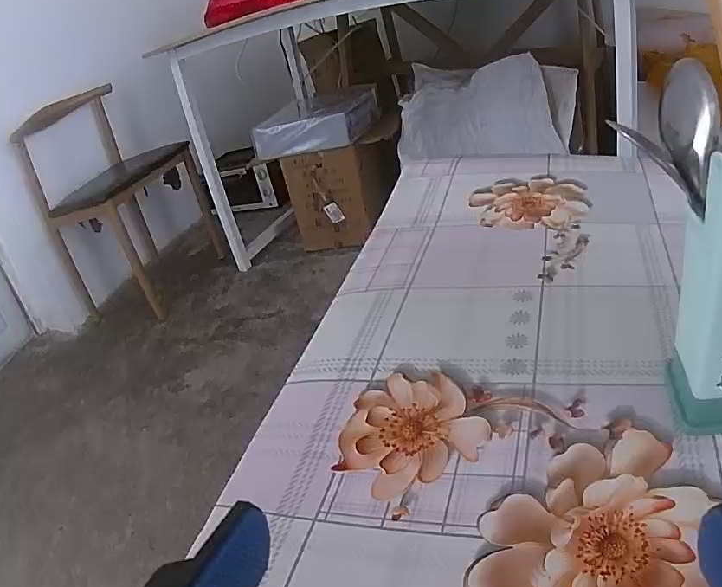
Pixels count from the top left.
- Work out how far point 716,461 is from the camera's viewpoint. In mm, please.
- 217 millimeters
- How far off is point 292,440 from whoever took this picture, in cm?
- 31.6 centimeters
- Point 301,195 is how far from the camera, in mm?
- 1596 millimeters
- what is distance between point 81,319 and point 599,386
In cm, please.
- 188.9 centimeters
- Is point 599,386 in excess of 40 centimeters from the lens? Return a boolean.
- False
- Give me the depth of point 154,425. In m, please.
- 1.189 meters
